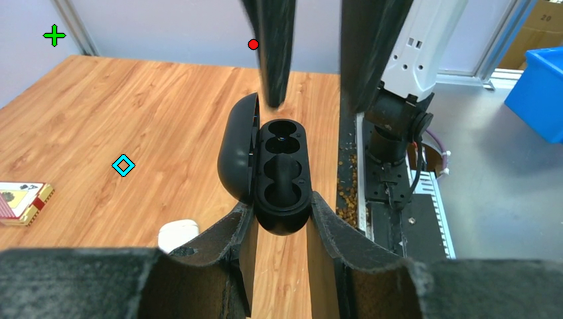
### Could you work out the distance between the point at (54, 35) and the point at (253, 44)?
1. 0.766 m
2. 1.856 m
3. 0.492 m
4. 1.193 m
3.

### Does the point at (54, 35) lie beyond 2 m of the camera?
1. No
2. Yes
1.

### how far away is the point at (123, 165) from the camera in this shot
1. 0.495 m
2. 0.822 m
1.

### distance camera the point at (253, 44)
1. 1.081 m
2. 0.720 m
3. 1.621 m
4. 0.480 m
2.

